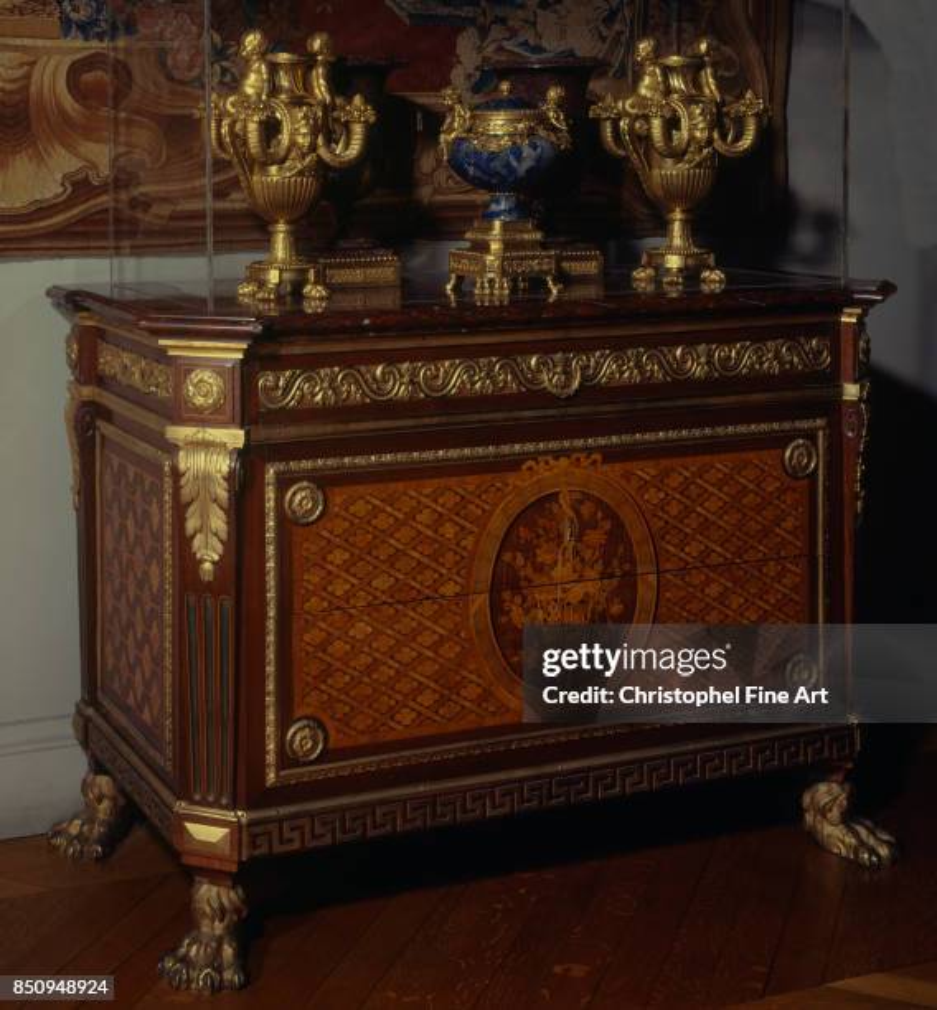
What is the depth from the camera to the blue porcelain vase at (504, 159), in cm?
371.9
